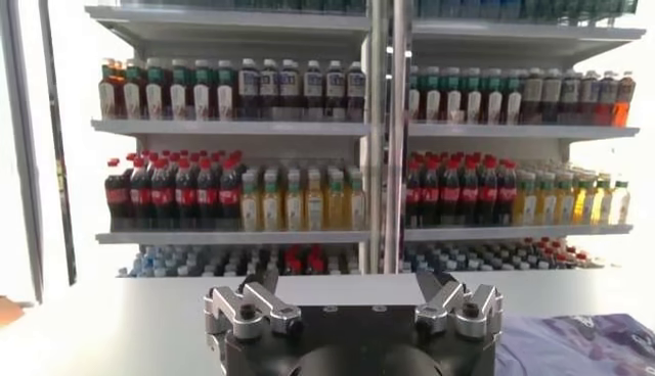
**Question:** Can you tell how far the spot at pixel (x=205, y=149) is from the camera, in mm?
**Answer:** 1423

**Question:** For this image, determine the depth of the spot at pixel (x=600, y=169). Measure in mm.
**Answer:** 1341

**Question:** At what distance from the camera does the spot at pixel (x=103, y=153) appear, in mm?
**Answer:** 1586

